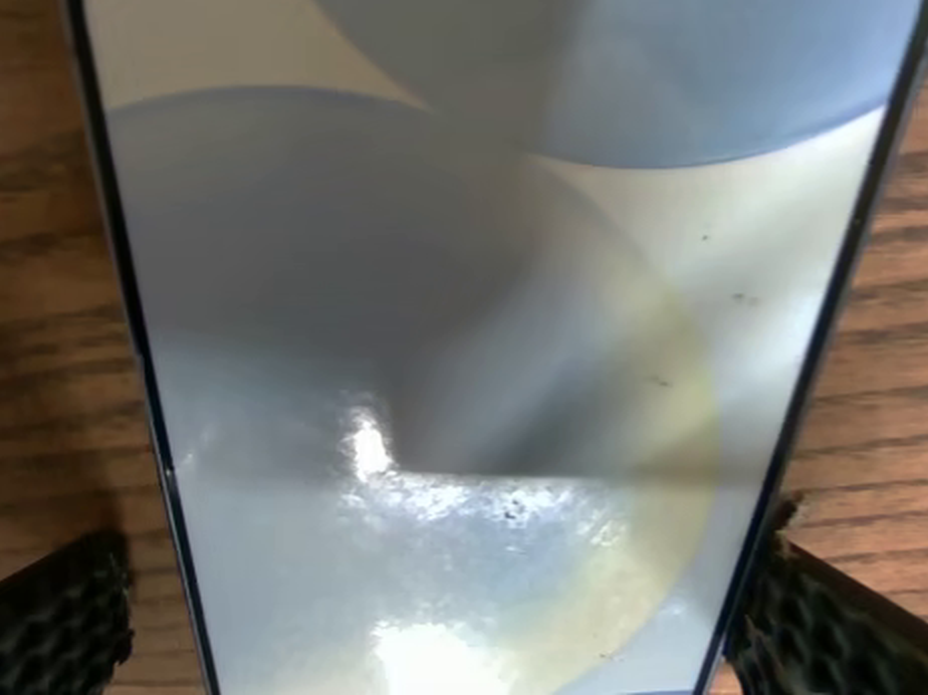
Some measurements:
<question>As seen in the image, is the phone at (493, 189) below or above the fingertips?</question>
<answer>The phone at (493, 189) appears above the fingertips in the image.</answer>
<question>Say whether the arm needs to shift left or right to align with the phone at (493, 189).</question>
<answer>Easy: right.</answer>
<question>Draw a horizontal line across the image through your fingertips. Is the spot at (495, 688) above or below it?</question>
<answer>In the image, the spot at (495, 688) is below the fingertips.</answer>
